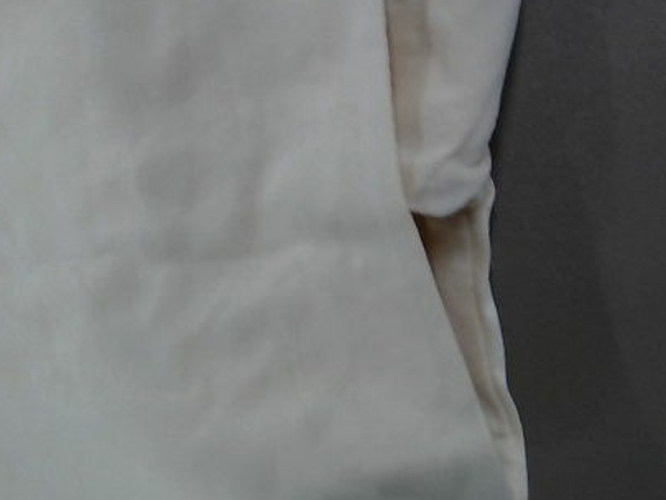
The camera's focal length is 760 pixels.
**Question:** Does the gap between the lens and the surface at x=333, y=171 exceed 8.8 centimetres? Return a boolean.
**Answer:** True

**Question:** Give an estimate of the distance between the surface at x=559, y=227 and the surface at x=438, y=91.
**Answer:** Approximately 4.2 centimetres.

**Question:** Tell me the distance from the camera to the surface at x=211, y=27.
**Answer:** Approximately 18.6 centimetres.

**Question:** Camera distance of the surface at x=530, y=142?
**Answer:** Approximately 17.1 centimetres.

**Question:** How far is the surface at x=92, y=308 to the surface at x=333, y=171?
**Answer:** Approximately 7.5 centimetres.

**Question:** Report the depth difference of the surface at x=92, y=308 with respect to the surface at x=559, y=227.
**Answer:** Approximately 3.4 centimetres.

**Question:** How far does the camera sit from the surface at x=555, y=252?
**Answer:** Approximately 17.3 centimetres.

